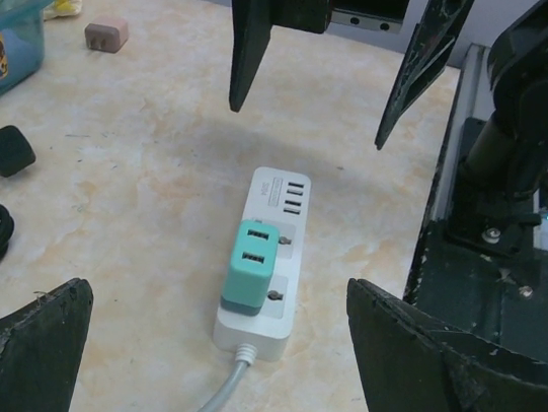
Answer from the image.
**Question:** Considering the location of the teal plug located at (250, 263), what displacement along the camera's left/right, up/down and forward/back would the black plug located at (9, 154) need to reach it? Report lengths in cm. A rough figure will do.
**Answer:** 19 centimetres right / 8 centimetres down / 11 centimetres back

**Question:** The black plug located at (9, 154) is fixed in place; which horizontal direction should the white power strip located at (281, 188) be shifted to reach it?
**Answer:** left

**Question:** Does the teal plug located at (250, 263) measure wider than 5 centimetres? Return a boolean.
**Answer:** false

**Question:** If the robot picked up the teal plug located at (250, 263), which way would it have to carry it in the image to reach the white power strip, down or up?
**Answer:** up

